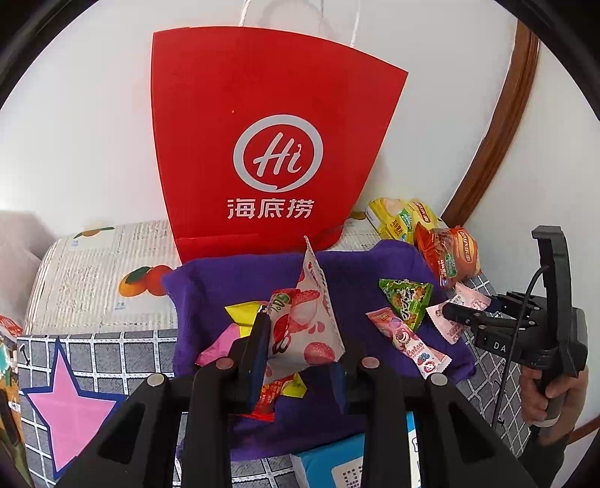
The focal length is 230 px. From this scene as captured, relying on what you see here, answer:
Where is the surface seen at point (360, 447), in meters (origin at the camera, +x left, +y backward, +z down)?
(-0.052, -0.132, 0.148)

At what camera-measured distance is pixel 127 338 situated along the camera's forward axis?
0.640 feet

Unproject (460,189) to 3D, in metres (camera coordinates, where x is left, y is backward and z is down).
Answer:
(-0.476, -0.516, -0.206)

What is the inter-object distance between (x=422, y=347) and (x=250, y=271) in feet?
0.730

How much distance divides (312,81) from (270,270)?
0.205 meters

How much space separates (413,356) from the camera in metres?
0.227

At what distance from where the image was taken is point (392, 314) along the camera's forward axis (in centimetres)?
27.2

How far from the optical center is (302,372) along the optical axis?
0.220m

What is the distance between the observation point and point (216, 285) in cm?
24.8

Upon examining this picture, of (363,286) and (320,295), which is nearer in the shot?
(320,295)

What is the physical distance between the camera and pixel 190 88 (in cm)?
12.3

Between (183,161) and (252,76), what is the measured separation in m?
0.094

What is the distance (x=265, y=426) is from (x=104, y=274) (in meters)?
0.282

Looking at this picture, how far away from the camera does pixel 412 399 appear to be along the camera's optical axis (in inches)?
2.38

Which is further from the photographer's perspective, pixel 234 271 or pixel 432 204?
pixel 432 204

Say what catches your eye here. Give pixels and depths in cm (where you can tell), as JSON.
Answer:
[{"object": "pink star", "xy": [71, 409]}, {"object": "purple towel", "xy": [240, 278], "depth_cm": 25.8}, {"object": "pink candy bar", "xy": [409, 344], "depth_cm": 23.6}, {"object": "red paper bag", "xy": [263, 143], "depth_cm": 18.1}, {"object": "white lychee-print snack pouch", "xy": [306, 323], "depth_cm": 10.1}]

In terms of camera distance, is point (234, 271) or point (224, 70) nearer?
point (224, 70)

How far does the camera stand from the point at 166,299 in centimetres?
24.4
